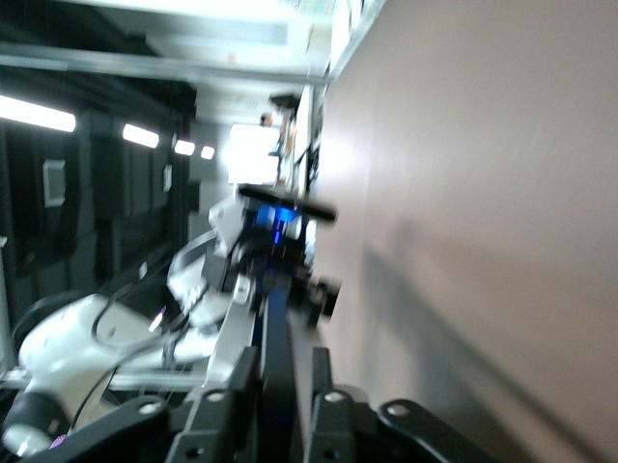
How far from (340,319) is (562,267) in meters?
0.657

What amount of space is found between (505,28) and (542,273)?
16.3 cm

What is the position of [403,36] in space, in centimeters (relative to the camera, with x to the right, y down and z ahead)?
(11.3, -24.3, 45.7)

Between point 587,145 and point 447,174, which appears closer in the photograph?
point 587,145

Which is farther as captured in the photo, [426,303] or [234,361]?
[426,303]

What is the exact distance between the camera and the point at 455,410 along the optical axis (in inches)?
11.46

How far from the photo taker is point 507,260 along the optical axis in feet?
0.767

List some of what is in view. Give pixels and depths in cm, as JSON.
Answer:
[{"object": "handle", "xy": [278, 338], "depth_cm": 17.1}]

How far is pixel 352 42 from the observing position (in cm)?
80.6

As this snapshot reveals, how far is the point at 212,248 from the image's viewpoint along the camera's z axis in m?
0.390

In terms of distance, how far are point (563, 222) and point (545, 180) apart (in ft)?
0.088

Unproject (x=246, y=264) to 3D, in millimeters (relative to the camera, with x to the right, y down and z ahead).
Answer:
(-58, 29, 337)

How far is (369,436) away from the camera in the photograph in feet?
0.351

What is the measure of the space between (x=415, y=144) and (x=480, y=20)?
0.463 feet

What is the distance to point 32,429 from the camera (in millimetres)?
555

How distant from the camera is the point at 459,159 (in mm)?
302

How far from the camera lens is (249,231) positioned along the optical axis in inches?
14.53

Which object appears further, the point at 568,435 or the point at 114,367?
the point at 114,367
